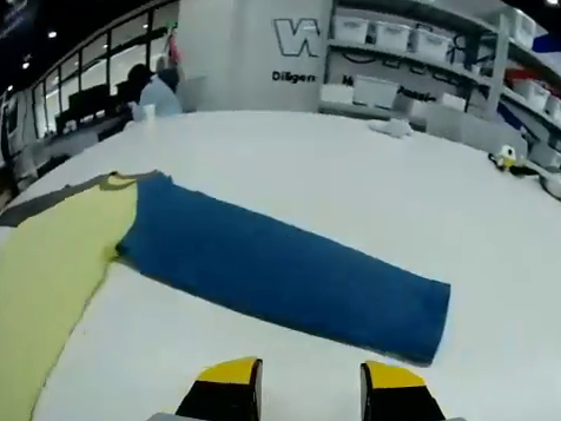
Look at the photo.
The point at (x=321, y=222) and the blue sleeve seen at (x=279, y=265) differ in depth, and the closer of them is the blue sleeve seen at (x=279, y=265).
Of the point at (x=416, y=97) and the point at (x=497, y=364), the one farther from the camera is the point at (x=416, y=97).
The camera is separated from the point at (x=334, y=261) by 20.7 cm.
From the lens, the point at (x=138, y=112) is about 184.8 cm away.
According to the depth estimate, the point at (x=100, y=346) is 13.1 cm from the camera.
